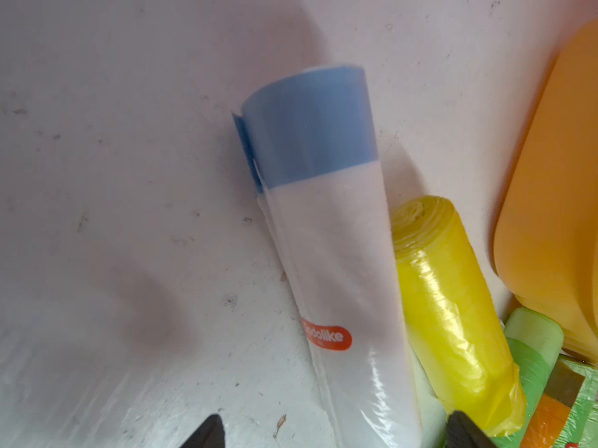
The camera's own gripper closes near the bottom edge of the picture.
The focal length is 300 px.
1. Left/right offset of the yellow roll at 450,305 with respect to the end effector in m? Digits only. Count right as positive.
0.054
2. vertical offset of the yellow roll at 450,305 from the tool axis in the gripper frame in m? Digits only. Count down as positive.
-0.010
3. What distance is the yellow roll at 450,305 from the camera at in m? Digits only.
0.137
